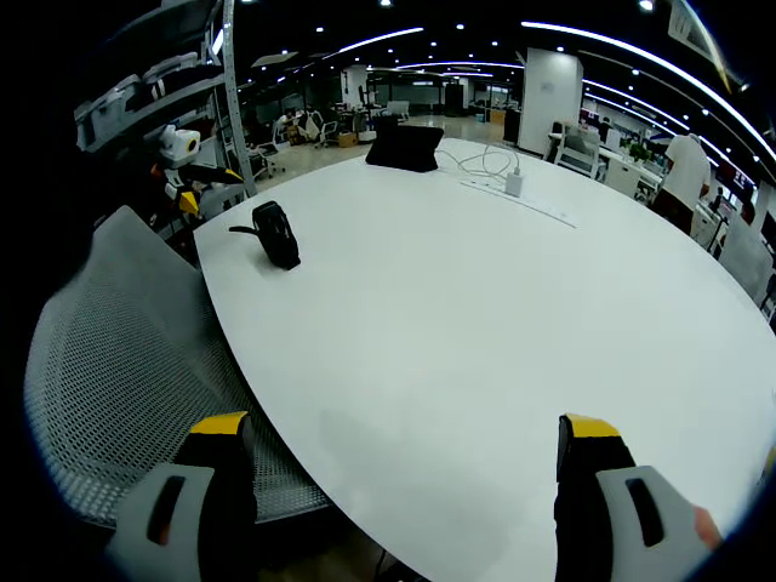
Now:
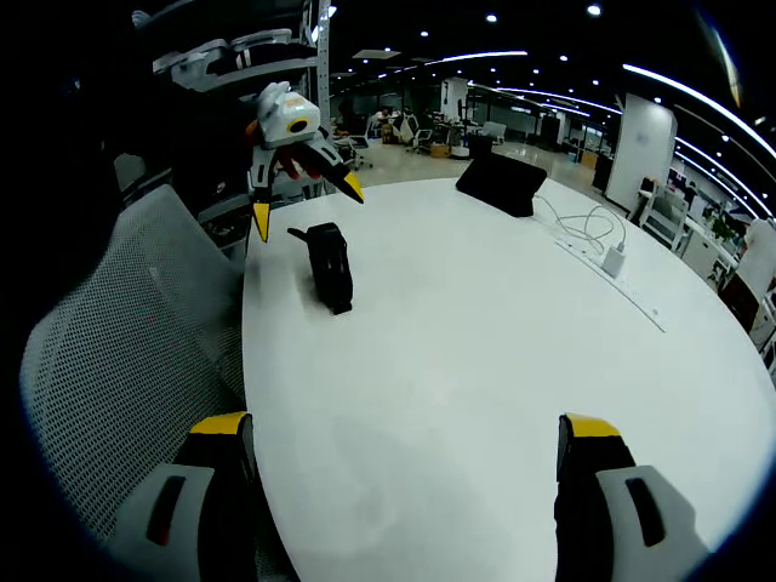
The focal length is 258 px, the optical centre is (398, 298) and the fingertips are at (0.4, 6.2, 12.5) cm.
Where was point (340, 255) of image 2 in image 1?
[283, 220]
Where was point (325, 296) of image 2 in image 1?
[276, 259]
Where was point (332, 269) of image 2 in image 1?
[280, 234]
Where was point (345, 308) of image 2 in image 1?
[295, 263]
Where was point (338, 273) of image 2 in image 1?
[285, 238]
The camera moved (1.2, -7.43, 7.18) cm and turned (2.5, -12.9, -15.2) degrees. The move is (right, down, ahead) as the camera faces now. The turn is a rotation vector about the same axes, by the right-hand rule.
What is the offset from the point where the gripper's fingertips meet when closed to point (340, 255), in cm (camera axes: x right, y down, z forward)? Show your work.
Match in image 1: (283, 220)
Lens distortion: too large to triangulate
Depth by eye ≈ 29.3 cm
Right of the camera ≈ -6.8 cm
Down from the camera ≈ -5.0 cm
Offset = (right, down, depth) - fingertips = (-6.8, -5.0, 29.3) - (0.4, 6.2, 12.5) = (-7.2, -11.2, 16.8) cm
If I closed now, would that point be between the fingertips? no
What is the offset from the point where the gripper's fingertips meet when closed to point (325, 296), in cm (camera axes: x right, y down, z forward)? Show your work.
Match in image 1: (276, 259)
Lens distortion: too large to triangulate
Depth by eye ≈ 31.3 cm
Right of the camera = (x - centre x) · depth / focal length = (325 - 398) · 31.3 / 258 = -8.9 cm
Down from the camera = (y - centre y) · depth / focal length = (296 - 298) · 31.3 / 258 = -0.2 cm
Offset = (right, down, depth) - fingertips = (-8.9, -0.2, 31.3) - (0.4, 6.2, 12.5) = (-9.3, -6.4, 18.8) cm
If I closed now, would that point be between the fingertips? no
